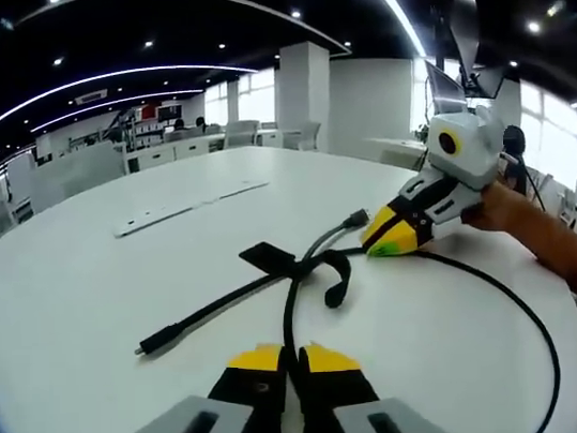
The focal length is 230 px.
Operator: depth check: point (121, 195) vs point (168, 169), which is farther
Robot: Probably point (168, 169).
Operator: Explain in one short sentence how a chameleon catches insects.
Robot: It shoots out its long, sticky tongue to grab them.
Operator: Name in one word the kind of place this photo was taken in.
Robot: Office
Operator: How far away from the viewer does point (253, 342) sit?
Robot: 12.5 centimetres.
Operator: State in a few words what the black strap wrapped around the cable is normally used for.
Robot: Bundling cables together
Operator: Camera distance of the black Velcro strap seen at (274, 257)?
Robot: Estimated at 21.0 centimetres.
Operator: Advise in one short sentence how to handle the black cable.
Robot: Grip it gently and avoid bending it sharply or pulling hard on its connectors.
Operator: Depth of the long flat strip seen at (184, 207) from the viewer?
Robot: I'd say 34.1 centimetres.
